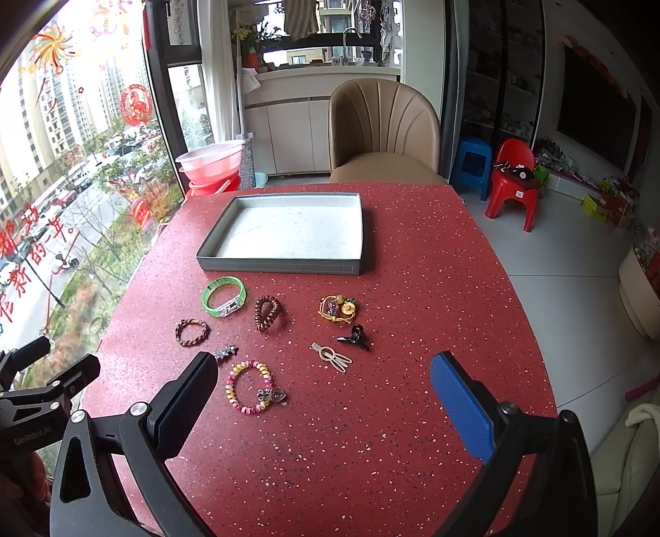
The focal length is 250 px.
The camera is separated from the pale clip at (332, 357) by 32 centimetres.
The camera is separated from the blue stool at (474, 165) by 151 centimetres.
In this photo, of the red stool at (509, 190) and the grey tray at (280, 266), the one closer to the camera is the grey tray.
